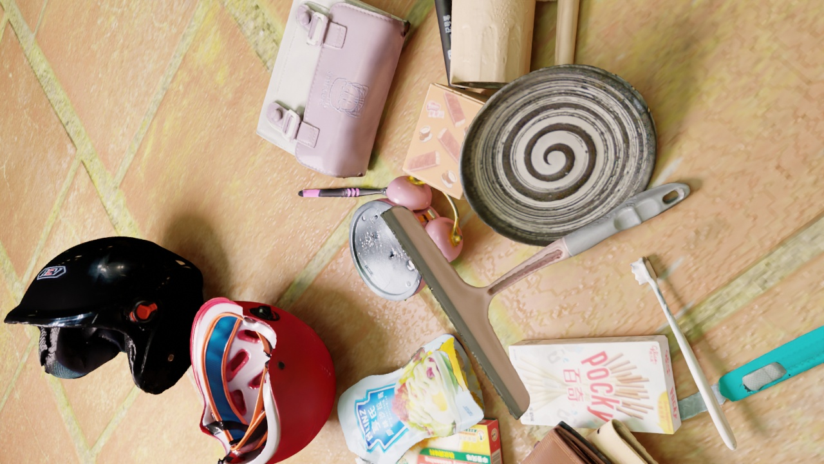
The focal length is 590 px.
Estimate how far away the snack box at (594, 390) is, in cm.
58.3
